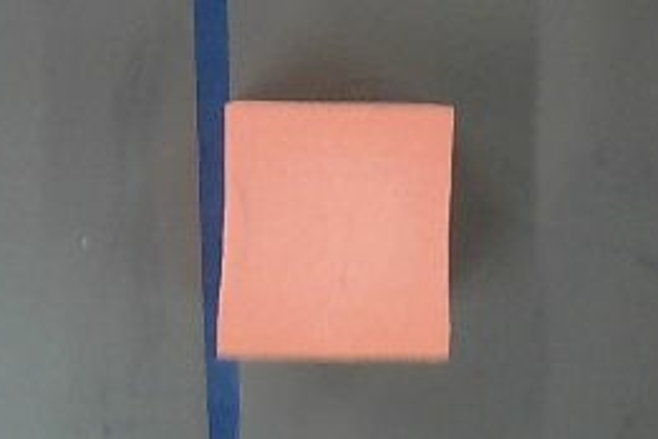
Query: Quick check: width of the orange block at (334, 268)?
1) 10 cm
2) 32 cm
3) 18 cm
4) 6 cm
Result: 4
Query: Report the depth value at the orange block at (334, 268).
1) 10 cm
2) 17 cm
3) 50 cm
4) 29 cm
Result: 4
